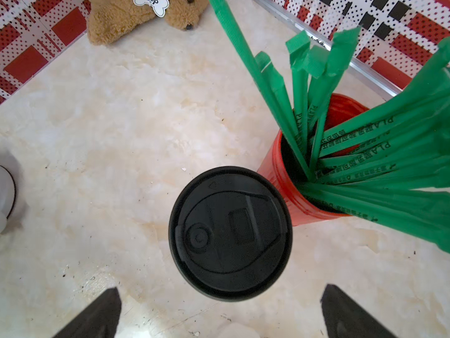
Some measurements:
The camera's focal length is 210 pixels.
> In the horizontal range covered by the red tube and the black lid, is the red tube at the right or left end?
right
> Would the red tube be right of centre in a horizontally flipped copy of this image?
no
> Sorting the black lid and the red tube by pixel row counted from the top, largest first, which ends up first in the list: the black lid or the red tube?
the black lid
